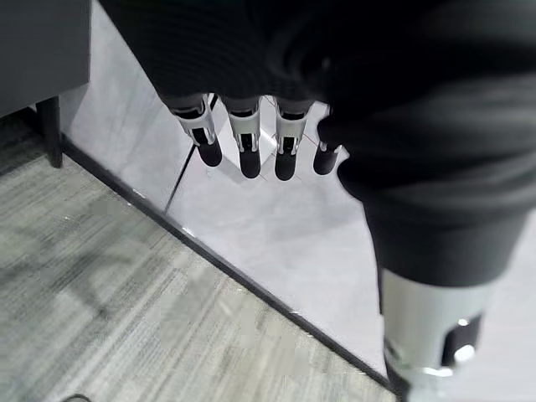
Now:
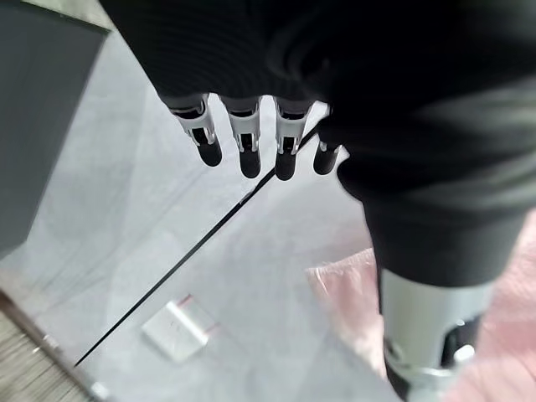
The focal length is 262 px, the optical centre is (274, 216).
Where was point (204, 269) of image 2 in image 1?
hidden
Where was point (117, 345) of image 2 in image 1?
[194, 179]
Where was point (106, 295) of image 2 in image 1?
[173, 127]
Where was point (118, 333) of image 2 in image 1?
[192, 167]
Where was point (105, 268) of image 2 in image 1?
hidden
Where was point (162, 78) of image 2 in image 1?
on the gripper
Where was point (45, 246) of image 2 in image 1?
[111, 89]
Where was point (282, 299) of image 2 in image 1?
hidden
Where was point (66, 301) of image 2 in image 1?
[145, 146]
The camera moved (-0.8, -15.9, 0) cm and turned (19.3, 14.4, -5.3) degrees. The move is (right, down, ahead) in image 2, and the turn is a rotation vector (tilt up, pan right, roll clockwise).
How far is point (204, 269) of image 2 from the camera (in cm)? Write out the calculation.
In image 1: hidden, so can't triangulate
Depth ≈ 35.8 cm
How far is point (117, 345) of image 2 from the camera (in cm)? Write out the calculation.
In image 1: (194, 179)
Lens distortion: small
Without the rotation = (194, 179) rotated by (-19.3, -14.4, 5.3) degrees = (113, 258)
Shift in y = 258 − 345 = -87 px
Pixels from centre = 258 − 216 = 42 px
Depth = (focal length × move down − pixels from centre × move ahead) ÷ shift = (262 × (-15.9) − 42 × 0) ÷ (-87) = (-4165.8 − 0) ÷ (-87) = -4165.8 ÷ (-87) = 47.9 cm
